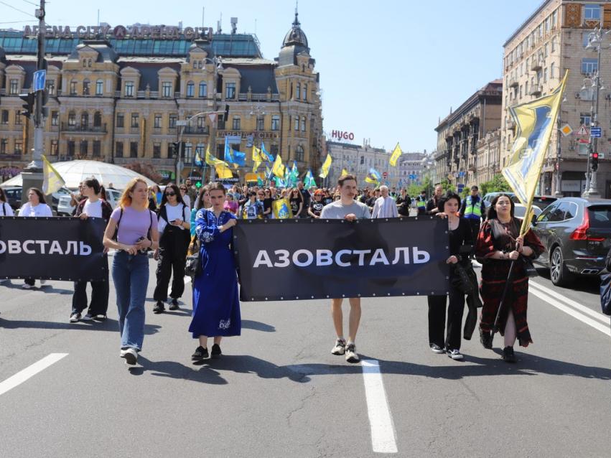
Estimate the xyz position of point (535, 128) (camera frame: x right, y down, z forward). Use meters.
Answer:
(2.49, -1.09, 8.22)

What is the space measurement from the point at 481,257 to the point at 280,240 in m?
2.13

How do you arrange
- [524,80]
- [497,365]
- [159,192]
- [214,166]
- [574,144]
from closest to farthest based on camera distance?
1. [497,365]
2. [159,192]
3. [214,166]
4. [574,144]
5. [524,80]

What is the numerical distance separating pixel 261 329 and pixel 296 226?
1906 mm

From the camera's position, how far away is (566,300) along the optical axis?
1276cm

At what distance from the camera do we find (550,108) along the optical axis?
8.03 metres

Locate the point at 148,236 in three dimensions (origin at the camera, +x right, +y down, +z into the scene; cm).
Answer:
(-160, 8, 776)

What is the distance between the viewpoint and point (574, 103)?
64.6 m

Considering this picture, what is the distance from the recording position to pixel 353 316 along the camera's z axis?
311 inches

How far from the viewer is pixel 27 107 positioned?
22314 millimetres

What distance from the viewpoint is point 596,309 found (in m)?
11.8

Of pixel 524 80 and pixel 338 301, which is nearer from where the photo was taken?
pixel 338 301

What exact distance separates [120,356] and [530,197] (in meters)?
4.50

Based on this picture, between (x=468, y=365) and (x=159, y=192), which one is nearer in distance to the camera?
(x=468, y=365)

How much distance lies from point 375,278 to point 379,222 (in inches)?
23.8

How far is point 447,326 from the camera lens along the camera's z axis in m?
7.91

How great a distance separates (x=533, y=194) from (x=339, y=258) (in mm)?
2116

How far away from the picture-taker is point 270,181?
175ft

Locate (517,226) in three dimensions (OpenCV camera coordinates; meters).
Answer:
(2.24, -0.03, 8.05)

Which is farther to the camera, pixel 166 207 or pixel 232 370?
pixel 166 207

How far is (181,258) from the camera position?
11.4m

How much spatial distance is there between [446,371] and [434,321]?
37.7 inches

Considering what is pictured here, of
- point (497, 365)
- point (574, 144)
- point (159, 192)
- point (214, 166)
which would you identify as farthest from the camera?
point (574, 144)
